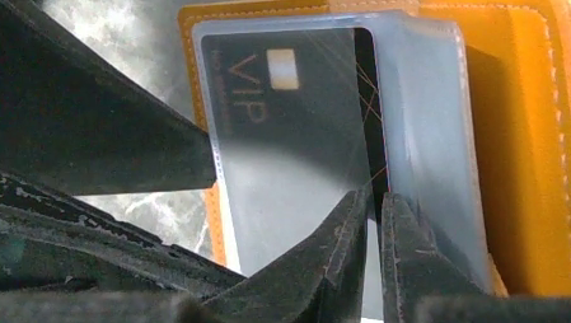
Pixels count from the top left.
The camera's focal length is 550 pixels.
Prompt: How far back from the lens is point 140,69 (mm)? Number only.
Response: 215

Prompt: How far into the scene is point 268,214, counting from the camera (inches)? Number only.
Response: 6.9

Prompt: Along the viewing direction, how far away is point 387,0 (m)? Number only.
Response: 0.132

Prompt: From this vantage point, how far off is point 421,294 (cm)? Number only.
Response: 7.9

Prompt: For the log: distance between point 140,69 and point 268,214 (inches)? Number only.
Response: 3.2

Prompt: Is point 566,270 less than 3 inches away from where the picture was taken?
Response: No.

